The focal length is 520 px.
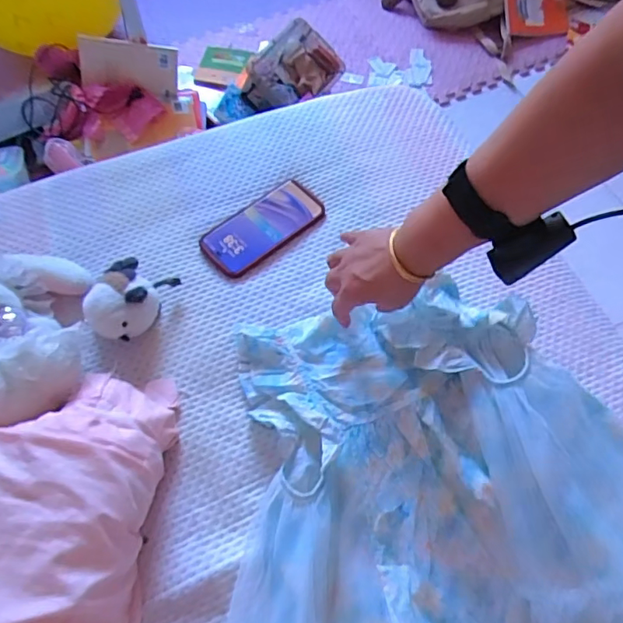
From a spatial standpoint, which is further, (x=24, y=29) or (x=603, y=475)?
(x=24, y=29)

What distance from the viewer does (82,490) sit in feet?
1.494

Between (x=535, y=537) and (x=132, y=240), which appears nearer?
(x=535, y=537)

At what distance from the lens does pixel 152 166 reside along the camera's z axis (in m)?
0.781

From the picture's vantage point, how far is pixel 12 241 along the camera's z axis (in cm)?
70.6

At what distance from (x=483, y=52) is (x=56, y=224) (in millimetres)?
1538

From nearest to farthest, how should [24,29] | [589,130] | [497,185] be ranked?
[589,130] < [497,185] < [24,29]

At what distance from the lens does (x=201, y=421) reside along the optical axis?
58.7cm

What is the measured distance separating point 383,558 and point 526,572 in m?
0.133

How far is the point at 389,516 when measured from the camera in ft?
1.715

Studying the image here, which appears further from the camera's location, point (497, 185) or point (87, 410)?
point (87, 410)

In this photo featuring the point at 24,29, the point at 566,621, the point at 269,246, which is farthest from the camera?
the point at 24,29

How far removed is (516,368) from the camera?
58.2cm

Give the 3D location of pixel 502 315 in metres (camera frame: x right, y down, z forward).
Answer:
(0.214, 0.004, 0.575)

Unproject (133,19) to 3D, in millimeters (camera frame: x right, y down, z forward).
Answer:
(-504, -828, 1464)

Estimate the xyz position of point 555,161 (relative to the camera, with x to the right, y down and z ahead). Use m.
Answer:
(0.173, -0.106, 0.363)

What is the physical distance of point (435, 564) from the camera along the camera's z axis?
49.4 centimetres

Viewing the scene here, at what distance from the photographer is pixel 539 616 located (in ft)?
1.560

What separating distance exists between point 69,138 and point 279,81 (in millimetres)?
586

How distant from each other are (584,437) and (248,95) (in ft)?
4.080

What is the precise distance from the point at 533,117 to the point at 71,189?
650mm

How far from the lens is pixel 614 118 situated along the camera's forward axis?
32.5cm

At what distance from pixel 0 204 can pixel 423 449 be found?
0.668 m
